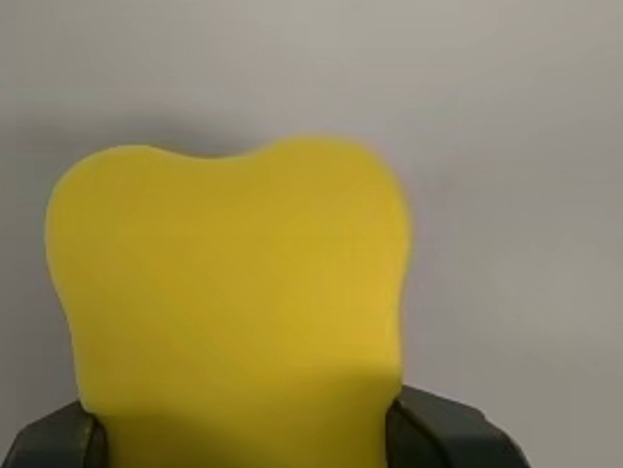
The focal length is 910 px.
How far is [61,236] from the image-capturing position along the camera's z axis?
0.089 m

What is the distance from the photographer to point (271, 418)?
0.281 feet

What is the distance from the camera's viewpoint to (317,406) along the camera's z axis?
8.7cm

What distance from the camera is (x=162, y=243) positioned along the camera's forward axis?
89 millimetres

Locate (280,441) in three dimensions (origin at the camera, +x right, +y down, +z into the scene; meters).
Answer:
(-0.003, 0.020, 0.086)

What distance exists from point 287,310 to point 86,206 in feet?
0.074

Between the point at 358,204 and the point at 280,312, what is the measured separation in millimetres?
14

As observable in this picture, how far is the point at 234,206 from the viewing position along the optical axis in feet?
0.301

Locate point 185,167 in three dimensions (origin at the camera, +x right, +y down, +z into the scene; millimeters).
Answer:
(-13, -7, 93)

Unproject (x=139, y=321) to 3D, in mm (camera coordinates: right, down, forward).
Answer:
(-16, 8, 86)

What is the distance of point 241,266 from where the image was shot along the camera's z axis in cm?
8.9

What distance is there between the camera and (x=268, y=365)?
0.285ft

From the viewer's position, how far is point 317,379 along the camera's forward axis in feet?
0.288

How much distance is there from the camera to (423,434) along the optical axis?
0.080 m
